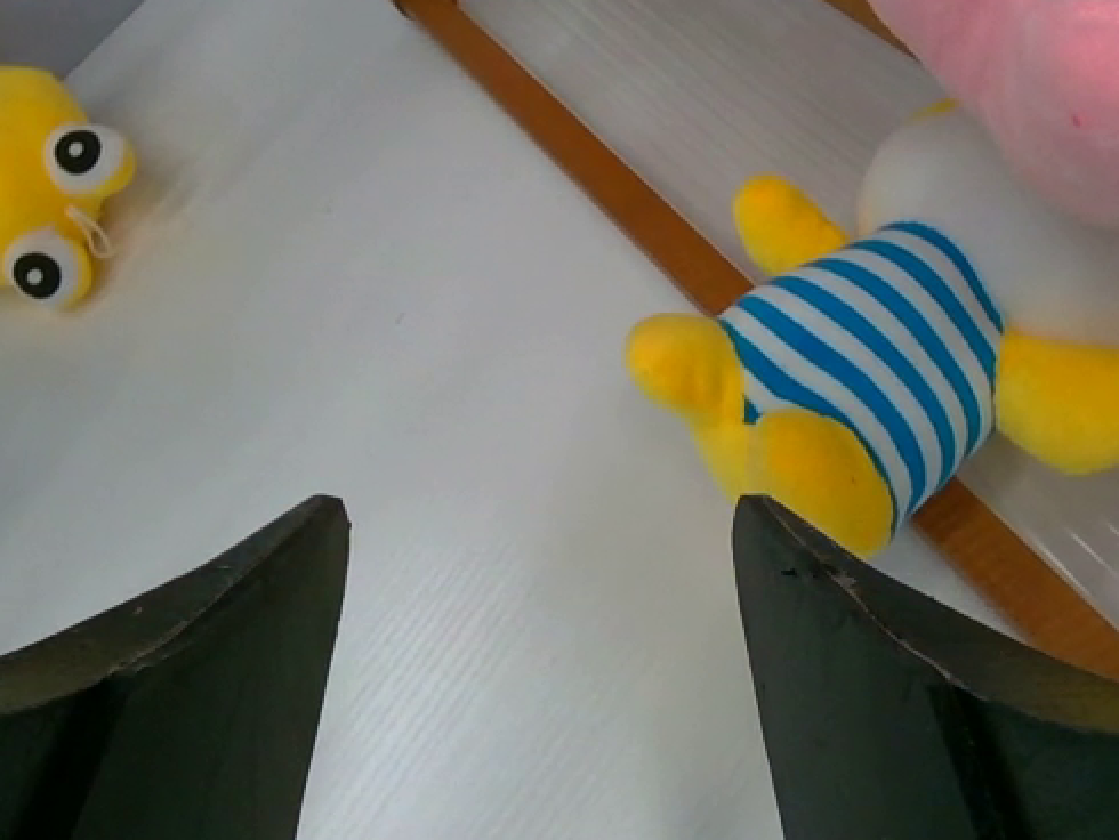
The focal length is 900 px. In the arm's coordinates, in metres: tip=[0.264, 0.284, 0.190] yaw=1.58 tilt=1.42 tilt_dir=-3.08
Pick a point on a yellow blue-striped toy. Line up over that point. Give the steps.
Yellow blue-striped toy: pixel (871, 375)
Going straight down, the gripper lands at: (692, 716)
Error right in the image ~ 0.065 m
Error up in the image ~ 0.061 m
Image right, in the arm's axes = (cos(yaw), sin(yaw)) = (cos(1.58), sin(1.58)) = (-0.009, 1.000)
Image up, in the arm's axes = (-sin(yaw), cos(yaw)) = (-1.000, -0.009)
Move = error right * image right + error up * image up = 0.065 * (-0.009, 1.000) + 0.061 * (-1.000, -0.009) = (-0.062, 0.064) m
Goal = tip + move = (0.264, 0.284) + (-0.062, 0.064) = (0.202, 0.348) m
Length of the move = sqrt((-0.062)**2 + 0.064**2) = 0.089 m
Lined up before moving (within 0.02 m)? 0.089 >= 0.02, so no
